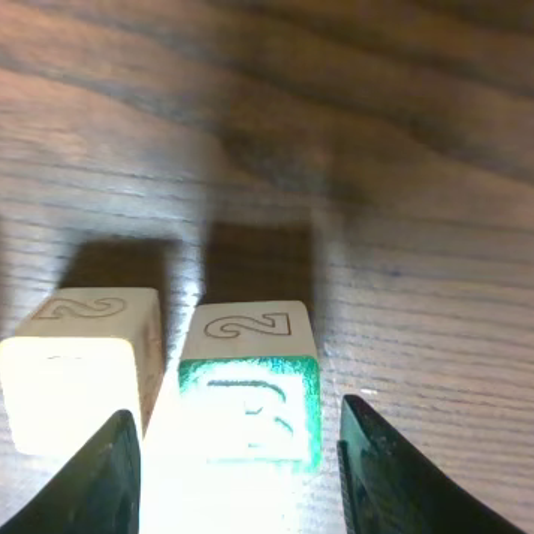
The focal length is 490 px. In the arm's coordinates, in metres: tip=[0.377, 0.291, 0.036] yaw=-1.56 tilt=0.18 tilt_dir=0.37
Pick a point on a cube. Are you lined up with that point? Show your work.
Cube: pixel (249, 371)
Where the gripper would land: (227, 423)
Offset right in the picture ≈ 0.004 m
Offset up in the picture ≈ 0.012 m
Picture right, in the arm's axes = (cos(yaw), sin(yaw)) = (cos(-1.56), sin(-1.56)) = (0.011, -1.000)
Picture up, in the arm's axes = (-sin(yaw), cos(yaw)) = (1.000, 0.011)
Move = offset right × picture right + offset up × picture up = 0.004 × (0.011, -1.000) + 0.012 × (1.000, 0.011) = (0.012, -0.004) m
Goal = tip + move = (0.377, 0.291) + (0.012, -0.004) = (0.389, 0.287) m
Distance to move = √(0.012² + (-0.004)²) = 0.013 m
Lined up (within 0.02 m)? 0.013 < 0.02, so yes
